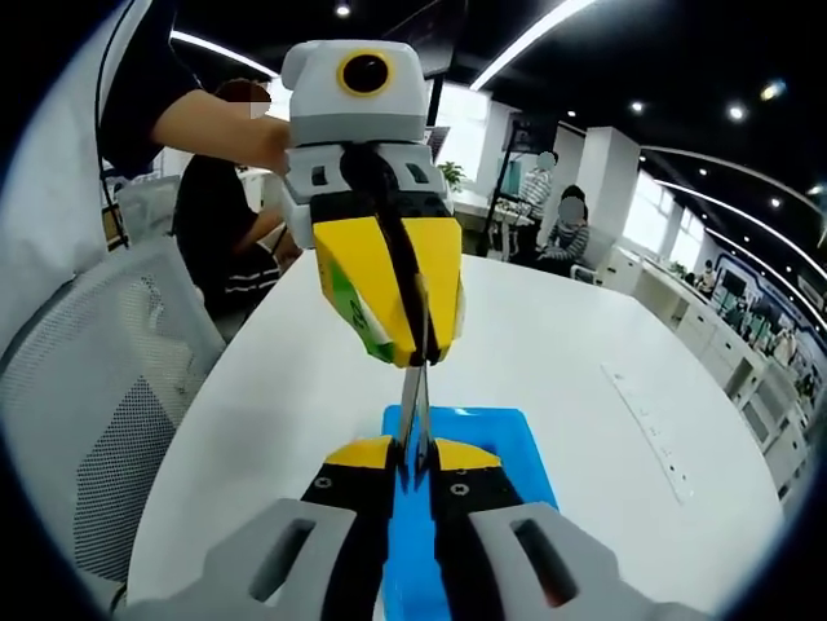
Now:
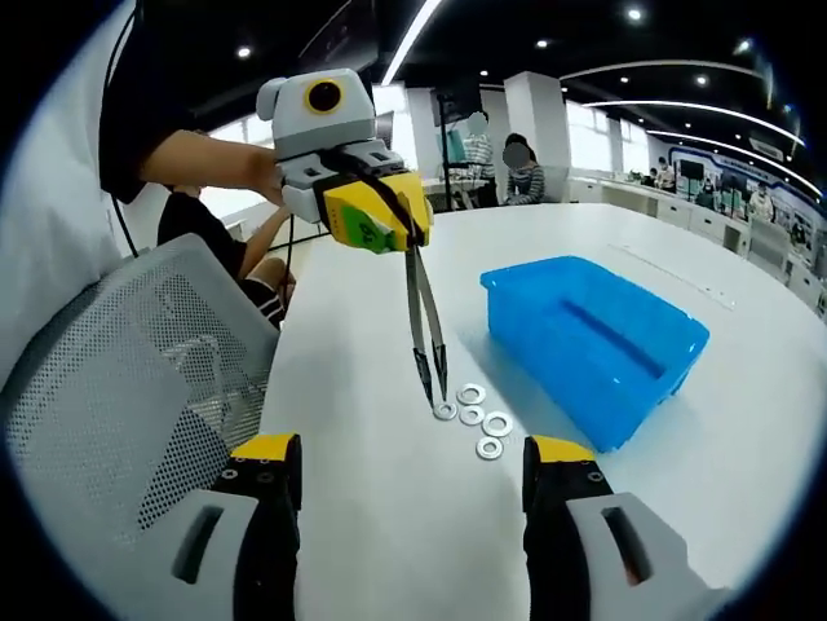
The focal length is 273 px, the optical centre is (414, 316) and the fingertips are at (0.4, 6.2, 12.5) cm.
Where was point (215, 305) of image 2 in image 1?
[169, 311]
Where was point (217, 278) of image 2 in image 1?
[178, 284]
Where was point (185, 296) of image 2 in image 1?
[144, 299]
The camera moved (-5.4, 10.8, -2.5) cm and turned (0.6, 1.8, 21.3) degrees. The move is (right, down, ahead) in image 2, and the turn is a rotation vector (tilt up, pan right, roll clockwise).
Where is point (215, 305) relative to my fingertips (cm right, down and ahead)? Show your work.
In image 1: (169, 311)
Lens distortion: too large to triangulate
Depth by eye ≈ 23.0 cm
Right of the camera ≈ -20.8 cm
Down from the camera ≈ -1.1 cm
Offset = (right, down, depth) - fingertips = (-20.8, -1.1, 23.0) - (0.4, 6.2, 12.5) = (-21.2, -7.3, 10.5) cm
Between the fingers? no
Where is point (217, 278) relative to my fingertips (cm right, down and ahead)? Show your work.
In image 1: (178, 284)
Lens distortion: too large to triangulate
Depth by eye ≈ 23.4 cm
Right of the camera ≈ -21.0 cm
Down from the camera ≈ -4.0 cm
Offset = (right, down, depth) - fingertips = (-21.0, -4.0, 23.4) - (0.4, 6.2, 12.5) = (-21.4, -10.2, 10.9) cm
Between the fingers? no
